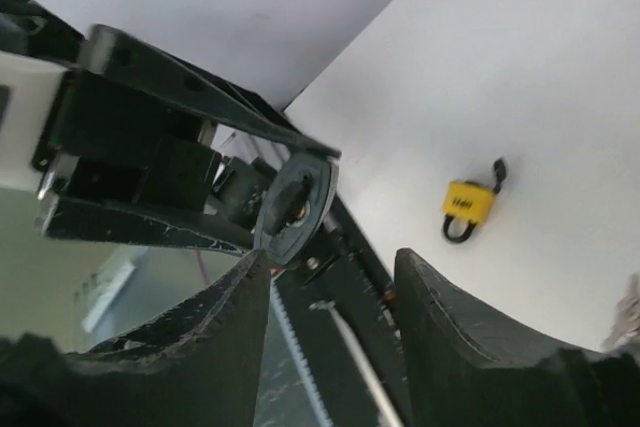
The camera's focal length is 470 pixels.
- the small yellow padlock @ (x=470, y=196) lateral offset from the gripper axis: Right by 14 cm
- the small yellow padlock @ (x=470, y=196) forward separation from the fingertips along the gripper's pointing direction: 22 cm
